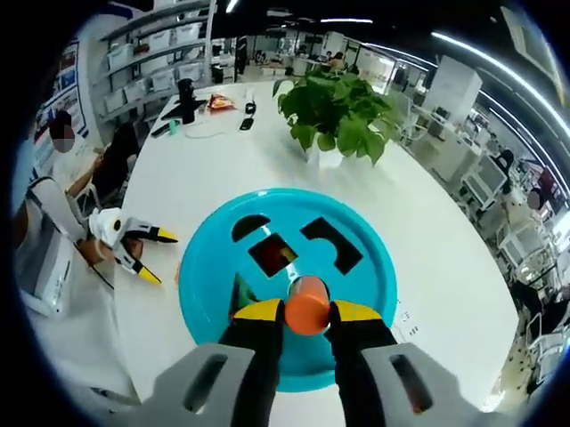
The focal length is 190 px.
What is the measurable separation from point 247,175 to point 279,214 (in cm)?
35.6

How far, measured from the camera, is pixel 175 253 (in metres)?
0.335

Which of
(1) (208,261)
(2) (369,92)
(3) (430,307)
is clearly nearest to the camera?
(1) (208,261)

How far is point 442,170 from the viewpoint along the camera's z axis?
2.407 m

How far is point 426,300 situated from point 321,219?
0.373m

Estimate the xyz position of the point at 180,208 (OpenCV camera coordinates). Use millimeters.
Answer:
(-305, -22, 406)

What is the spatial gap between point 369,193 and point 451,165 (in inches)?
113.07

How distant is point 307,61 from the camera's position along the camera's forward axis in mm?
4703

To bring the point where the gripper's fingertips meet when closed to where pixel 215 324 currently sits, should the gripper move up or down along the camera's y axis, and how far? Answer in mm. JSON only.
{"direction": "down", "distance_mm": 29}

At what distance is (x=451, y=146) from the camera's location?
82.66 inches

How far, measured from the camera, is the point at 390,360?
46mm

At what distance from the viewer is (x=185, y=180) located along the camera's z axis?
467 mm

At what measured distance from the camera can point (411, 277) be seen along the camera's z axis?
382 millimetres

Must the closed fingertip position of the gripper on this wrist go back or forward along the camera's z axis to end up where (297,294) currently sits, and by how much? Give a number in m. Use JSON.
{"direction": "back", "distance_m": 0.022}

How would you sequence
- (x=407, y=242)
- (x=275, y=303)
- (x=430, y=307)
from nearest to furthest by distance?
(x=275, y=303) → (x=430, y=307) → (x=407, y=242)

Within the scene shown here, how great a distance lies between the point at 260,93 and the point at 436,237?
1.271m

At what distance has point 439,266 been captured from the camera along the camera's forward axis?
0.410 metres

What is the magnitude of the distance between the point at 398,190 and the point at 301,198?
20.06 inches

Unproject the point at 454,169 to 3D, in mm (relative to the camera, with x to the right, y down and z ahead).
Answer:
(2459, -763, 2151)

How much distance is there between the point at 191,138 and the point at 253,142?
27.1cm

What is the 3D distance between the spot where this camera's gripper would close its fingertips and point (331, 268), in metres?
0.044

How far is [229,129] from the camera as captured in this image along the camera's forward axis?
673mm

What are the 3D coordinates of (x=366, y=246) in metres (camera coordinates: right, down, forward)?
(0.070, 0.031, 0.186)

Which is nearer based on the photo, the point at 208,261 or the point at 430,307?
the point at 208,261

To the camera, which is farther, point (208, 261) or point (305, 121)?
point (305, 121)

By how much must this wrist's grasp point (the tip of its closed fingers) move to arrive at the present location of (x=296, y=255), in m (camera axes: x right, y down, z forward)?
(-0.015, -0.020, 0.042)

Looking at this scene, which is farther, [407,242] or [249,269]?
[407,242]
